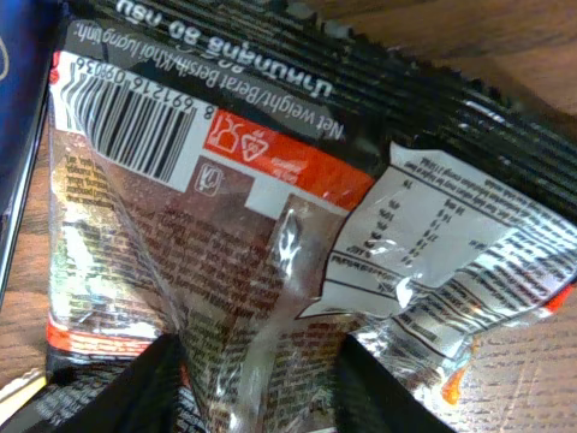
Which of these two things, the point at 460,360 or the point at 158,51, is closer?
the point at 158,51

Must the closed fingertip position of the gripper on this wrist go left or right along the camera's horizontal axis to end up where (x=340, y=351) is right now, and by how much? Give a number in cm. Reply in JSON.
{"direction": "right", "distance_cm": 2.1}

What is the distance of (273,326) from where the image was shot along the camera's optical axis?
0.079 m

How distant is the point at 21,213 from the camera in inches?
3.57

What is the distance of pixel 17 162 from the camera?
8.2cm

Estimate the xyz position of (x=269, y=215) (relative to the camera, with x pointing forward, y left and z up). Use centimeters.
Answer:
(7.2, 0.4, 0.0)

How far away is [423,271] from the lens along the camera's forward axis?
0.254ft

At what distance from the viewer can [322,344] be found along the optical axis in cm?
8.3

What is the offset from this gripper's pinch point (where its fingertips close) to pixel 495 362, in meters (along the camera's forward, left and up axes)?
(0.004, -0.060, -0.002)

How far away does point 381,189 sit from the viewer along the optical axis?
0.071 meters

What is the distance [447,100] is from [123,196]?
6.2 cm

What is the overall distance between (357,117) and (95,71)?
47mm

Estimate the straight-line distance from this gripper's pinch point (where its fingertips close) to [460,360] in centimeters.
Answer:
5.0

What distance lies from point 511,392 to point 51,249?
0.118 meters

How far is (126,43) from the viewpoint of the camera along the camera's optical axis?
6.6cm

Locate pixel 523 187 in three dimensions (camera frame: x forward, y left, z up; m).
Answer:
(0.072, -0.041, 0.005)

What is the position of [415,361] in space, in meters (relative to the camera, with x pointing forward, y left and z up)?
(0.090, -0.028, -0.032)

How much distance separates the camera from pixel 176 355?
8.7cm

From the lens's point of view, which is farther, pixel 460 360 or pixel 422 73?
pixel 460 360

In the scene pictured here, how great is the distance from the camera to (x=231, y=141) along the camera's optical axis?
6.8 centimetres

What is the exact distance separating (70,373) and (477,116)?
0.111 metres

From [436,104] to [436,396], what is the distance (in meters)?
0.071
